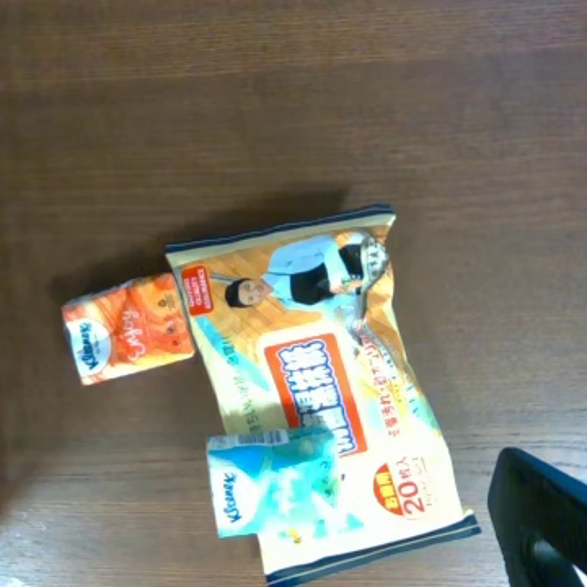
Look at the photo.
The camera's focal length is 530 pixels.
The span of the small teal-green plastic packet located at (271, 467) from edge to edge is 2.8in.
